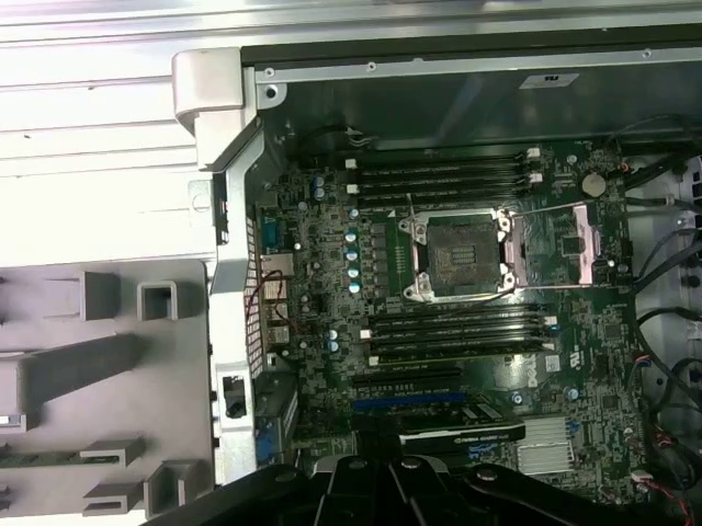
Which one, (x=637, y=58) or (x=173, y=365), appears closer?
(x=637, y=58)

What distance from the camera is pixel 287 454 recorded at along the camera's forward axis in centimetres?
26.8

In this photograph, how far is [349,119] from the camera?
0.292 meters

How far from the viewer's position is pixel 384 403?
0.351 m

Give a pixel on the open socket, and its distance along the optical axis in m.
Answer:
(457,255), 0.358 m

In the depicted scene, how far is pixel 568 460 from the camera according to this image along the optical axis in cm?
35.3

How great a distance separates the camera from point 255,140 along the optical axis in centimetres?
22.4

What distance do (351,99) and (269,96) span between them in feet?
0.184

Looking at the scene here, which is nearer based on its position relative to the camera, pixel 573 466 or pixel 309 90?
pixel 309 90

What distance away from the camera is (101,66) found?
37.8 centimetres

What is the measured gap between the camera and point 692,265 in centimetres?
37.3

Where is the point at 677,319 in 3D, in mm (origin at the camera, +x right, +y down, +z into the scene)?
(285, 45, 374)

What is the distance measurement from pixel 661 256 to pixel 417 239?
22.0 centimetres

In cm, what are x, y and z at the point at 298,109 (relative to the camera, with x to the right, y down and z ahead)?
(-3.1, -9.5, 25.7)

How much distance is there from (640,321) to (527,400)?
11.9 centimetres

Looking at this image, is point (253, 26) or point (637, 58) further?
point (253, 26)

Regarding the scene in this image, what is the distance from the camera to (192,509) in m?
0.093

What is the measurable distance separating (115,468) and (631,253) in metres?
0.466
